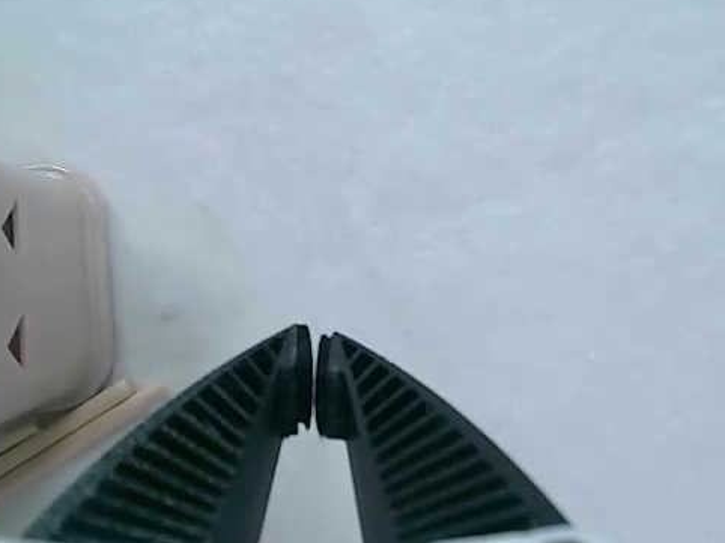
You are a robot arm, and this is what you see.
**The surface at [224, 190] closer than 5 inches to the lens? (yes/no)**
No

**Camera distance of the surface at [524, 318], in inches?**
8 inches

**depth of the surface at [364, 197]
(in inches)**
8 inches

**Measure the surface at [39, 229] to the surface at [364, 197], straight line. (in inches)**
3 inches

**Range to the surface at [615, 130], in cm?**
20 centimeters

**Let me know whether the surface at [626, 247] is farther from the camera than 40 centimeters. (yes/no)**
No

